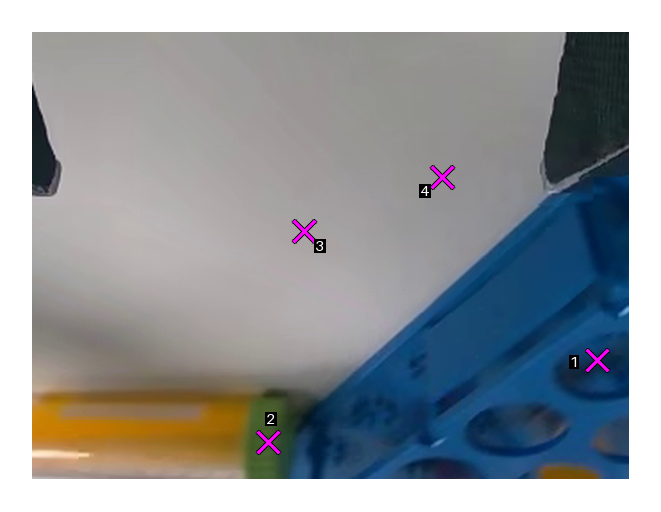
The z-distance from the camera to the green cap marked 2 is 24.8 cm.
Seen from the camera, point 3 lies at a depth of 21.0 cm.
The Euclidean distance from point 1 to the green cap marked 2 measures 11.8 cm.
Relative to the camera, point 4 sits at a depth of 19.3 cm.
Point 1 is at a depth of 18.5 cm.
